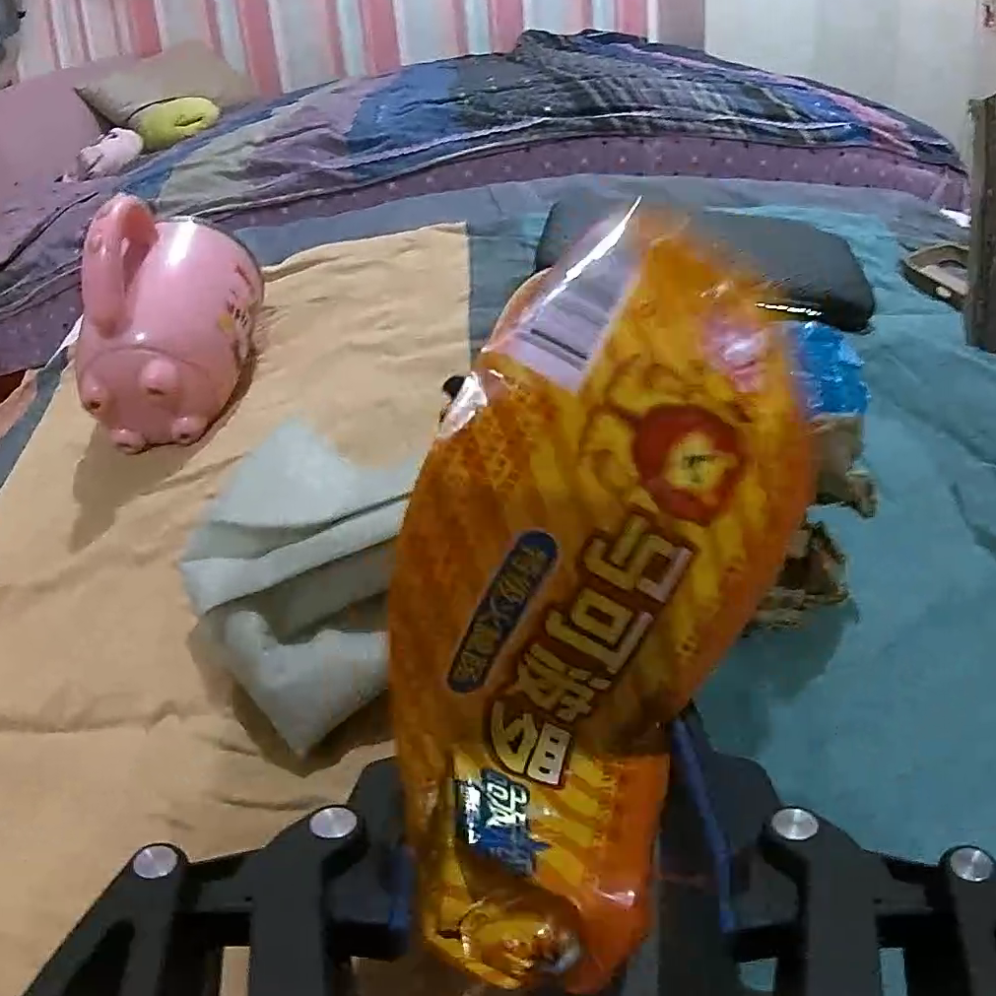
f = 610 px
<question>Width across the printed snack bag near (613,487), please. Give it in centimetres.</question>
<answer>It's about 4.9 centimetres across.</answer>
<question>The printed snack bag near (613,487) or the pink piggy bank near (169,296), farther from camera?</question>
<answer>Farther: the pink piggy bank</answer>
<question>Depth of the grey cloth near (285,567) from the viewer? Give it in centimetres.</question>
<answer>Maybe 12.3 centimetres.</answer>
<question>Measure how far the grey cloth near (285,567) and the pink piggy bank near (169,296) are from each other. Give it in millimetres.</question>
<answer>approx 129 millimetres</answer>
